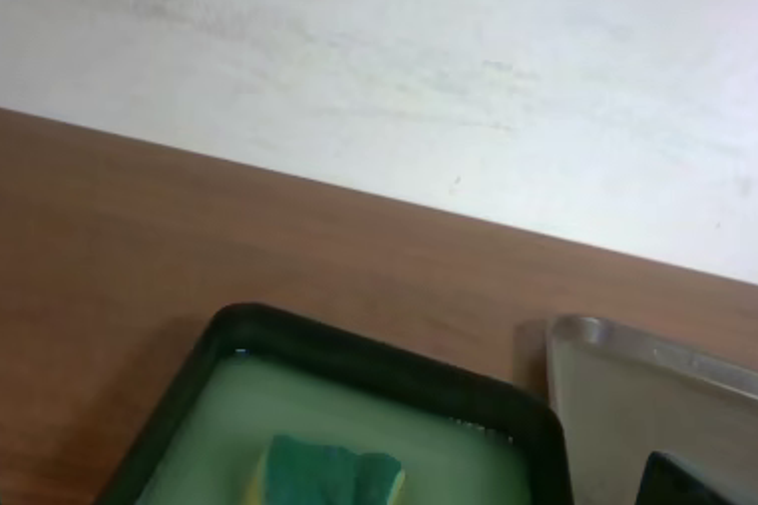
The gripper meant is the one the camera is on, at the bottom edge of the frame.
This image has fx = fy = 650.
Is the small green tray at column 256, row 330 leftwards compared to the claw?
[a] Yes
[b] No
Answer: [a] Yes
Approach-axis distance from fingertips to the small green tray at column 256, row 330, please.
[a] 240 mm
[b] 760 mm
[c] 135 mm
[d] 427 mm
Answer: [a] 240 mm
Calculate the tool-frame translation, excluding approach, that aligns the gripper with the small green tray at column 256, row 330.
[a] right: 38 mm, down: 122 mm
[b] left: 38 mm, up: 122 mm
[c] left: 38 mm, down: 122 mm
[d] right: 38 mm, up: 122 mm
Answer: [c] left: 38 mm, down: 122 mm
